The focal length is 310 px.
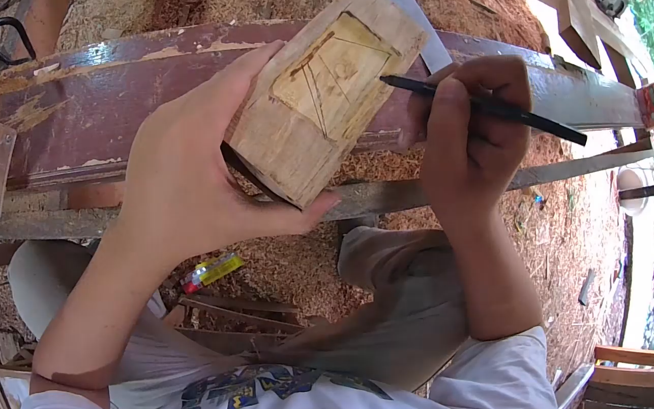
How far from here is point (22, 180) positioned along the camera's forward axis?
0.545 feet

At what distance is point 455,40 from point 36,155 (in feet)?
1.450

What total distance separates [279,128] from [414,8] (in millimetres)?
242

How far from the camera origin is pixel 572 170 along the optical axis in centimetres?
40.6

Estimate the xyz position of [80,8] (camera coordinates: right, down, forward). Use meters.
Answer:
(-0.757, -0.610, 0.602)

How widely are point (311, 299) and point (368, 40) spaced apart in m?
0.766

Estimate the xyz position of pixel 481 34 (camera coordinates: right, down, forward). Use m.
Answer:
(0.549, -0.550, 0.853)

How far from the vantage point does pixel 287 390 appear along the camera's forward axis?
27.8 centimetres

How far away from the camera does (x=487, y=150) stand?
0.563 feet

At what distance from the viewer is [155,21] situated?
24.45 inches

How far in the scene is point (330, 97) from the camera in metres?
0.189

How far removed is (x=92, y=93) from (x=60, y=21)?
0.950ft

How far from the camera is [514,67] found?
0.444 feet

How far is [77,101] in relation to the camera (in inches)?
7.09

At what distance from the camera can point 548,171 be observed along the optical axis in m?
0.394

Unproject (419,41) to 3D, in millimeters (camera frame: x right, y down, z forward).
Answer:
(74, -121, 208)
